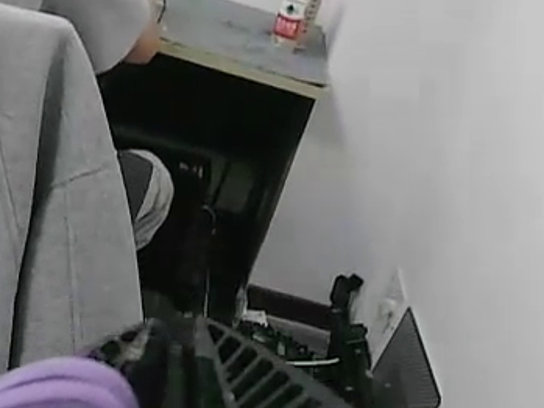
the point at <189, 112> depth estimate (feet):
5.7
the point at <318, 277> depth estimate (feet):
6.1
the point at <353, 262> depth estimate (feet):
5.5
